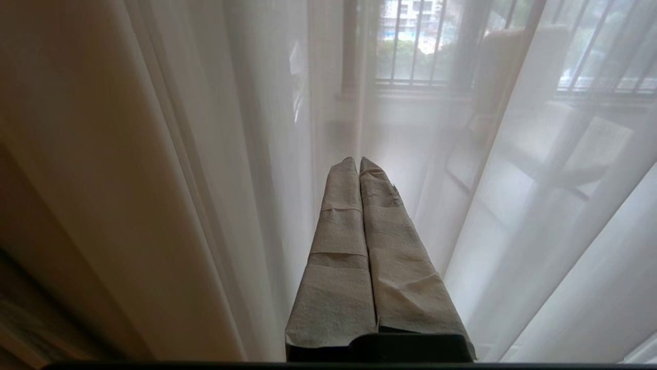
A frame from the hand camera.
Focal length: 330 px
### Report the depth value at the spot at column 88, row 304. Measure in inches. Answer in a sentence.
The depth is 25 in.

